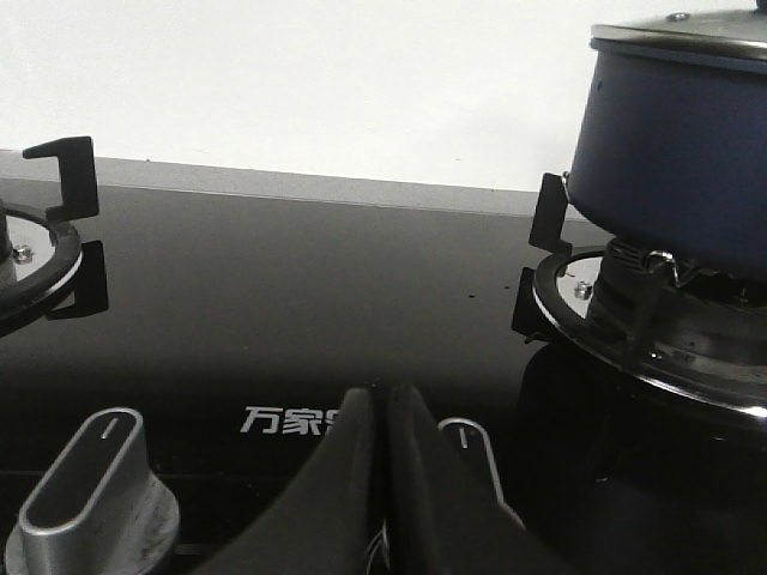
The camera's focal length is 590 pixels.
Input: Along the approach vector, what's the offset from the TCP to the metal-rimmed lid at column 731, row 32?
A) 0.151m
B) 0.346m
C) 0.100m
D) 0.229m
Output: A
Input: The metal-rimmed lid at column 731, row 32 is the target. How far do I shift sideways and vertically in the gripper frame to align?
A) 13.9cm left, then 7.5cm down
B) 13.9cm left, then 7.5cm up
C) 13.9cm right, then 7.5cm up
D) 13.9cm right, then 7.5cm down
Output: C
